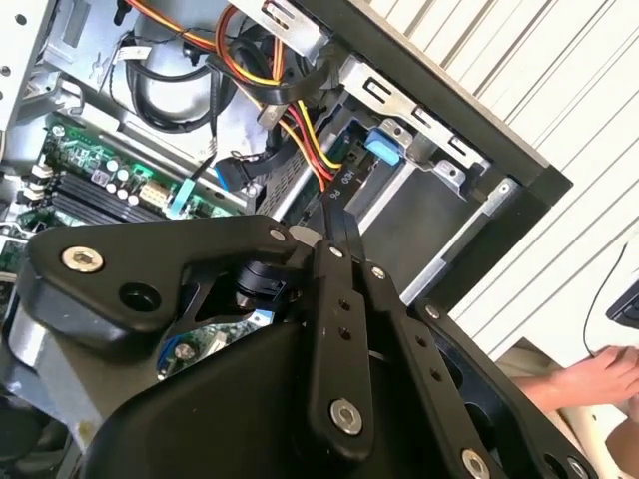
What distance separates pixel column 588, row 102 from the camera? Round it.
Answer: 35 centimeters
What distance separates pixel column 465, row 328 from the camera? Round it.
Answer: 47 centimeters
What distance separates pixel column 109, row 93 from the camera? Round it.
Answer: 28 centimeters
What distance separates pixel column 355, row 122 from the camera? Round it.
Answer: 19 centimeters
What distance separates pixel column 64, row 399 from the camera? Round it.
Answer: 6 centimeters
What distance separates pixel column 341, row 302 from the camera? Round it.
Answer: 9 centimeters
